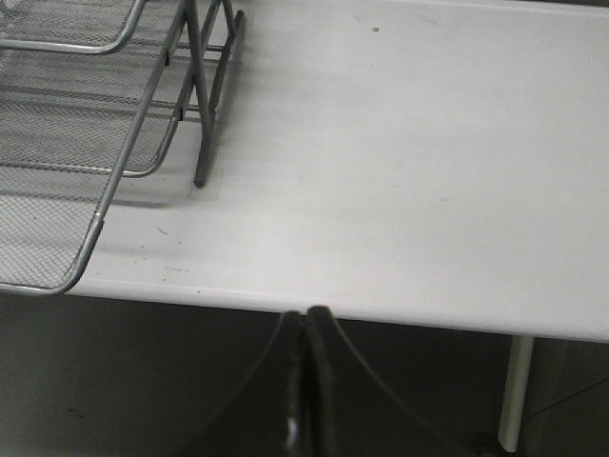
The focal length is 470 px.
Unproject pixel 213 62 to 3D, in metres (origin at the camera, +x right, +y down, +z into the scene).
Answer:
(-0.103, -0.181, 0.550)

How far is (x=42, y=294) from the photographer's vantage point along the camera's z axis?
295 mm

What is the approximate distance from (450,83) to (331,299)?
312 millimetres

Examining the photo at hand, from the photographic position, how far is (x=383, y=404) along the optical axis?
0.073m

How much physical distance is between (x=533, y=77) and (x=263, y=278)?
0.409 meters

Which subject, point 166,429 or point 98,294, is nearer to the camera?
point 98,294

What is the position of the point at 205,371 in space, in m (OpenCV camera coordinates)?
(-0.212, 0.339, 1.034)

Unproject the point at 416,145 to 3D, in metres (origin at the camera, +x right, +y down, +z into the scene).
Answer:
(0.122, -0.077, 0.499)

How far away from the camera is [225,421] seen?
0.227ft

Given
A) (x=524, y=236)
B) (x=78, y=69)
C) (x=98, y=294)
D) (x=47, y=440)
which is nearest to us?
(x=98, y=294)

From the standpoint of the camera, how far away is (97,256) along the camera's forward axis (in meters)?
0.418

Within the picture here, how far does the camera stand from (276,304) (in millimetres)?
398

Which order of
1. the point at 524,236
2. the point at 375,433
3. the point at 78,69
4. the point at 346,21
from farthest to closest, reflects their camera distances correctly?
1. the point at 346,21
2. the point at 78,69
3. the point at 524,236
4. the point at 375,433

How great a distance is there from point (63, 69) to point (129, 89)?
8.5 centimetres

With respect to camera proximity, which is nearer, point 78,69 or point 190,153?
point 190,153

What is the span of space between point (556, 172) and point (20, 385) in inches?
43.39

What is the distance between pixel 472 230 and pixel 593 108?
0.239 m

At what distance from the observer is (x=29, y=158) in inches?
17.40

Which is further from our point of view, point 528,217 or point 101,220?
point 528,217

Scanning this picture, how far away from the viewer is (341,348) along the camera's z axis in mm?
91

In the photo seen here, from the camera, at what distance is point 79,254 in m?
0.293

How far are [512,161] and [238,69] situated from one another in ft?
1.061

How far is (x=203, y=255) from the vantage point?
1.378 ft
